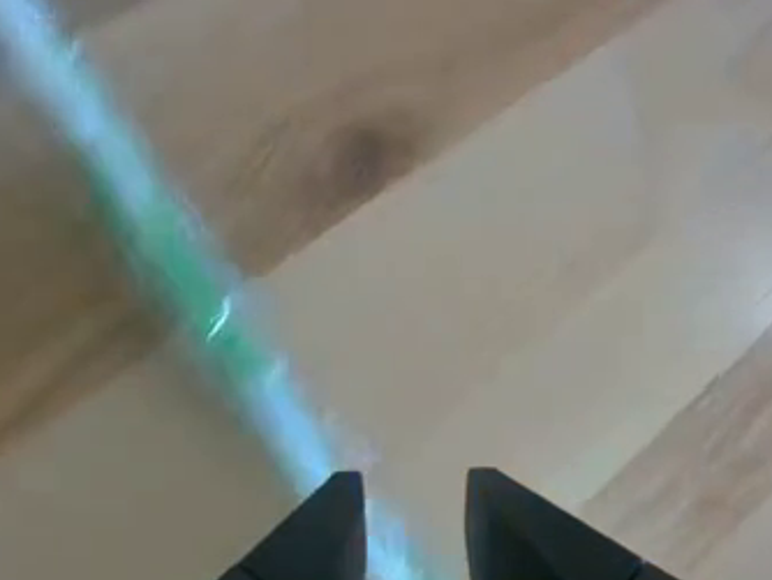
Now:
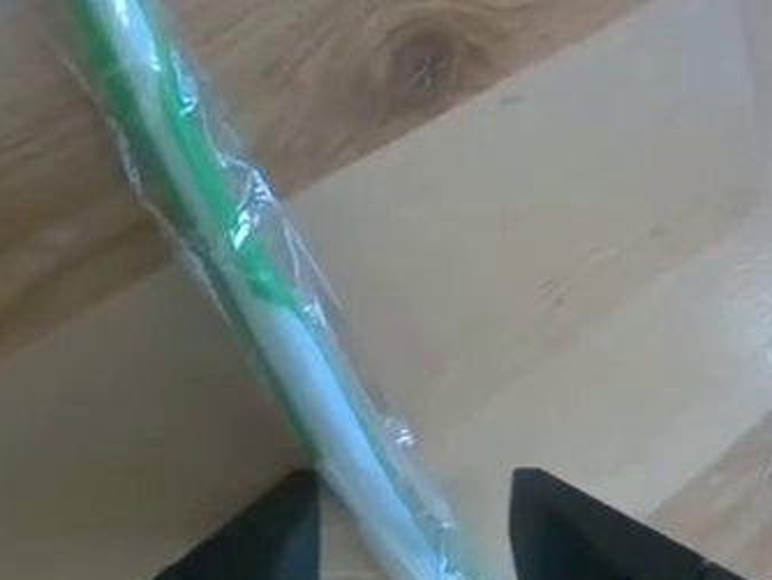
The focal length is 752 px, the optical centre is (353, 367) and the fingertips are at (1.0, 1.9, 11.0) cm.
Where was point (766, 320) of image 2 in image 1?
[676, 328]
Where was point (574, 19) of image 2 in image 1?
[481, 106]
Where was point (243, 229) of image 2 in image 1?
[224, 308]
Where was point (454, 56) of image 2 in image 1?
[383, 148]
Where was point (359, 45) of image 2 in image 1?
[304, 149]
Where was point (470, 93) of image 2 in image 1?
[400, 176]
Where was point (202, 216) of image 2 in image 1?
[188, 298]
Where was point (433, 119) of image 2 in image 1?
[371, 200]
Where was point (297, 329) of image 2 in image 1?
[274, 389]
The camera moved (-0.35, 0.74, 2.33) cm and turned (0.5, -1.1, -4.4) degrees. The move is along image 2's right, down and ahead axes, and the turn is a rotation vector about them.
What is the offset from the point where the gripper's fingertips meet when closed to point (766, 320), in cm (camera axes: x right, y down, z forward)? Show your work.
Same point in image 1: (676, 328)
Lens distortion: small
With the camera's turn undone = (676, 328) rotated by (-0.5, 1.1, 4.4) degrees = (695, 360)
Parallax in x = 695 − 766 = -71 px
Pixels from centre = 695 − 353 = 342 px
Depth = (focal length × move right − pixels from centre × move ahead) / parallax = (752 × (-0.35) − 342 × 2.33) / (-71) = (-263.2 − 796.86) / (-71) = -1060.06 / (-71) = 14.9 cm
Right of the camera = (x − centre x) × depth / focal length = (766 − 353) × 14.9 / 752 = 8.2 cm
Down from the camera = (y − centre y) × depth / focal length = (320 − 367) × 14.9 / 752 = -0.9 cm
From the fingertips = (right, down, depth) − fingertips = (8.2, -0.9, 14.9) − (1.0, 1.9, 11.0) = (7.2, -2.8, 3.9) cm
Between the fingers? no
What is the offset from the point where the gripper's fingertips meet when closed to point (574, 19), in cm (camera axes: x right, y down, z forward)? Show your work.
Same point in image 1: (481, 106)
Lens distortion: small
With the camera's turn undone = (481, 106) rotated by (-0.5, 1.1, 4.4) degrees = (515, 124)
Parallax in y = 124 − 19 = 105 px
Pixels from centre = 124 − 367 = -243 px
Depth = (focal length × move down − pixels from centre × move ahead) / parallax = (752 × 0.74 − (-243) × 2.33) / 105 = (556.48 − (-566.19)) / 105 = 1122.67 / 105 = 10.7 cm
Right of the camera = (x − centre x) × depth / focal length = (574 − 353) × 10.7 / 752 = 3.1 cm
Down from the camera = (y − centre y) × depth / focal length = (19 − 367) × 10.7 / 752 = -5.0 cm
From the fingertips = (right, down, depth) − fingertips = (3.1, -5.0, 10.7) − (1.0, 1.9, 11.0) = (2.1, -6.9, -0.3) cm
Between the fingers? no
